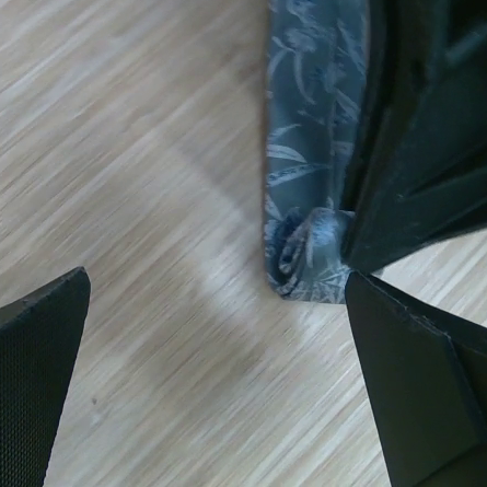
The range from the camera to the fabric located at (x=315, y=60) is 191 millimeters.
Lining my fingers up with the fabric located at (x=315, y=60) takes a sideways move of 42 millimeters right.
